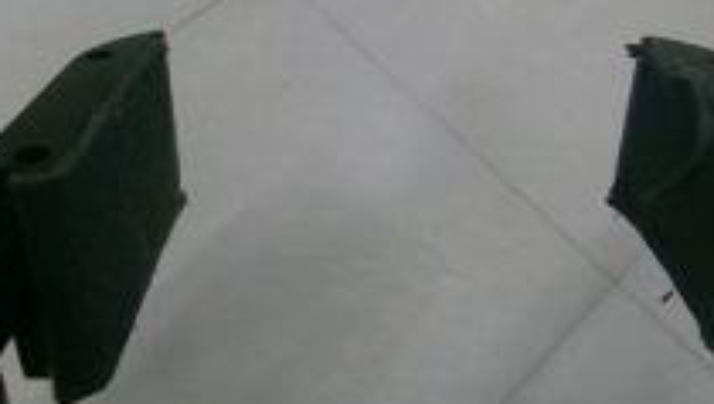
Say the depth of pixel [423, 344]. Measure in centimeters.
13 cm

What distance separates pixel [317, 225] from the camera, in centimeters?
13 cm

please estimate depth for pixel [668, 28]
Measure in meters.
0.15 m

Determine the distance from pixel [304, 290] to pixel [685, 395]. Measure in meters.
0.07 m

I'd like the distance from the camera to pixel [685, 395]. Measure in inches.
5 in

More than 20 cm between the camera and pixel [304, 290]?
nope

